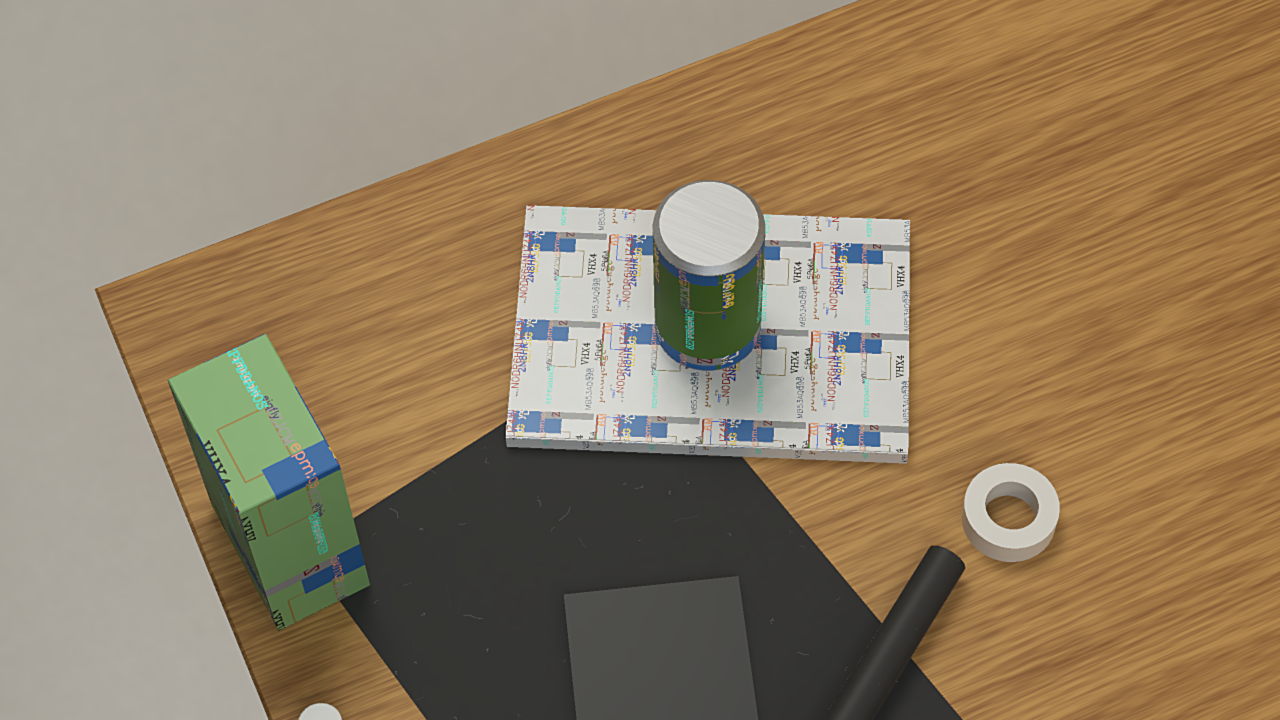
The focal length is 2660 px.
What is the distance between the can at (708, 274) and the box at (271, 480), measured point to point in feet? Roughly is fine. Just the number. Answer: 1
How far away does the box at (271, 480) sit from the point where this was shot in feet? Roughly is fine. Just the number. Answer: 5
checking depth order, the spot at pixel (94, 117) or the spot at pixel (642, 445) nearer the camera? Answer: spot at pixel (642, 445)
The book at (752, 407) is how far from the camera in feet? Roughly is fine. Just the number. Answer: 5
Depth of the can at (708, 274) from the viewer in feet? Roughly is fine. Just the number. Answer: 5
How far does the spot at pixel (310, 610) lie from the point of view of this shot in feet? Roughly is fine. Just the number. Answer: 5
